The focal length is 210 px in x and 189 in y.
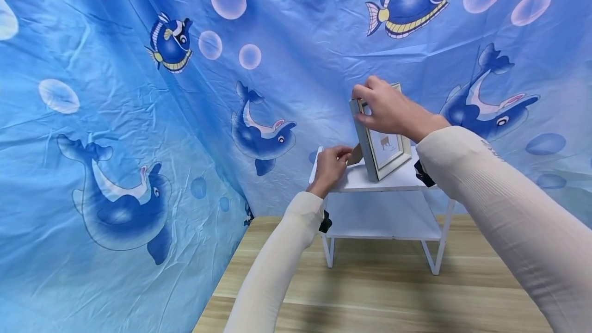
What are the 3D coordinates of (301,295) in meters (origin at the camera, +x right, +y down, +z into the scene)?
(0.000, 0.402, 0.599)

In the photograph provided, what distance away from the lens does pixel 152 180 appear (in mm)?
531

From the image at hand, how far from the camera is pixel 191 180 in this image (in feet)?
2.105

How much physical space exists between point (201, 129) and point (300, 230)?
0.603 metres

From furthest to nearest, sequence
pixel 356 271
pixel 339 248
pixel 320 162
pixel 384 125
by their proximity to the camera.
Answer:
pixel 339 248 → pixel 356 271 → pixel 320 162 → pixel 384 125

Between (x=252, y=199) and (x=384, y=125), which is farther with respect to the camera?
(x=252, y=199)

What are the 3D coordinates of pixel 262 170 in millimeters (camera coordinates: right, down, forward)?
(-140, 16, 783)

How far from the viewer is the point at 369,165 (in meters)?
0.451

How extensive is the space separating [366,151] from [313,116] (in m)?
0.252

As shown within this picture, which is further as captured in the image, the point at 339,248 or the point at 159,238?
the point at 339,248

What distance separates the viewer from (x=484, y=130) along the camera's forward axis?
1.952 ft

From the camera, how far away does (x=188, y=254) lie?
60.1 cm

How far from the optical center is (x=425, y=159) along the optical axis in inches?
11.02

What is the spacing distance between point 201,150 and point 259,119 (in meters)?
0.216

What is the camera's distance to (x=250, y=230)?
2.821 ft

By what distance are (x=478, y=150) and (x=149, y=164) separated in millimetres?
637

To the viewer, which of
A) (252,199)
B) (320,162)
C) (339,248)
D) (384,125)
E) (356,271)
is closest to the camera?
(384,125)

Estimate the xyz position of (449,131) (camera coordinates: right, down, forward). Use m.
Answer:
(0.182, -0.047, 0.264)

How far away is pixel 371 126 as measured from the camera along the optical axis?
0.356m

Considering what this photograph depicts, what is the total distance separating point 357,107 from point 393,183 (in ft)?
0.637

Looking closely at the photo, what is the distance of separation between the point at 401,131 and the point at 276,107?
1.349ft

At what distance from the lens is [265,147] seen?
2.404ft

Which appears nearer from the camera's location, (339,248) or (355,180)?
(355,180)
